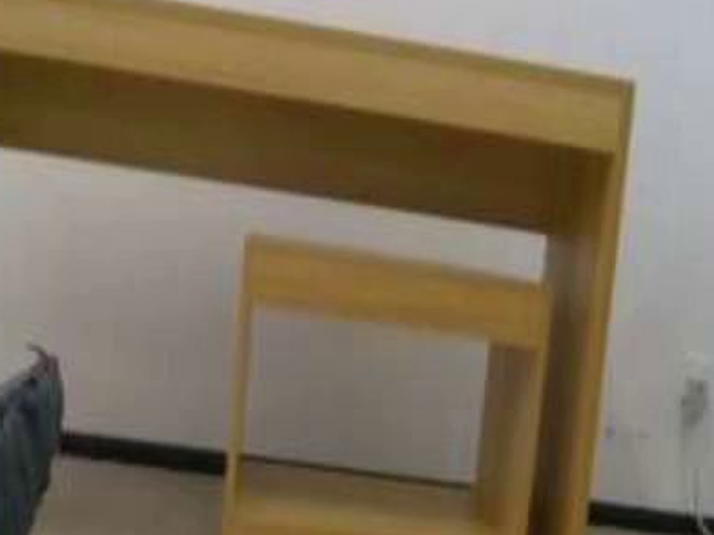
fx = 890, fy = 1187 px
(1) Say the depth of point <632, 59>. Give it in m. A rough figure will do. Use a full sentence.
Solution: From the viewpoint of this photo, point <632, 59> is 2.22 meters away.
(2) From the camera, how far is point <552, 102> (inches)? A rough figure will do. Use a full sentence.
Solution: From where the picture was taken, point <552, 102> is about 63 inches away.
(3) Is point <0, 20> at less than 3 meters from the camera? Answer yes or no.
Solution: Yes
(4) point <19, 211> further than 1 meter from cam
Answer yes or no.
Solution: Yes
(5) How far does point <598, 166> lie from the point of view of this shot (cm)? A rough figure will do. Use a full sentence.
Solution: From where the picture was taken, point <598, 166> is about 166 centimeters away.
